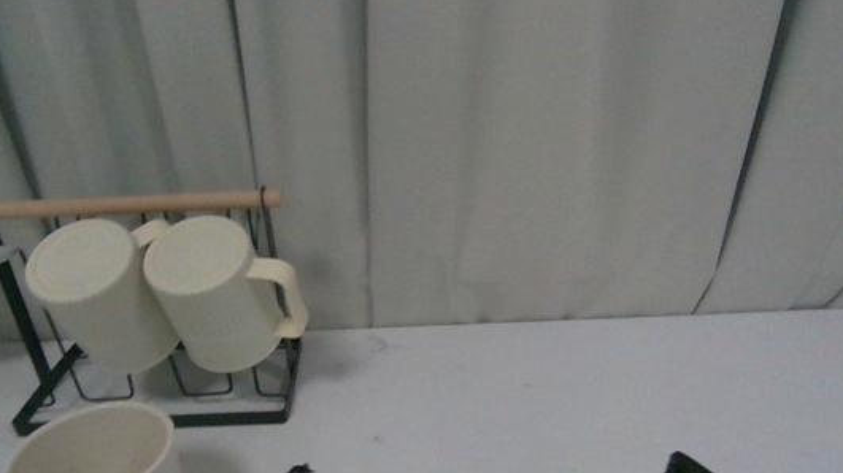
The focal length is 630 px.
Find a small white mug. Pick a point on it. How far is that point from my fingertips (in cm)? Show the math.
Where the fingertips would meet: pixel (457, 471), depth ≈ 10.0 cm
Small white mug: pixel (83, 273), depth ≈ 42.2 cm
Forward = object depth - fingertip depth = 42.2 - 10.0 = 32.2 cm
Right of the fingertips ≈ -22.5 cm
Down from the fingertips ≈ -6.0 cm
Distance = sqrt(forward^2 + right^2 + down^2) = sqrt(32.2^2 + (-22.5)^2 + (-6.0)^2) = 39.7 cm
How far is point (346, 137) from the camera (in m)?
0.519
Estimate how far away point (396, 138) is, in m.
0.516
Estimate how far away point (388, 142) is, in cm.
51.7
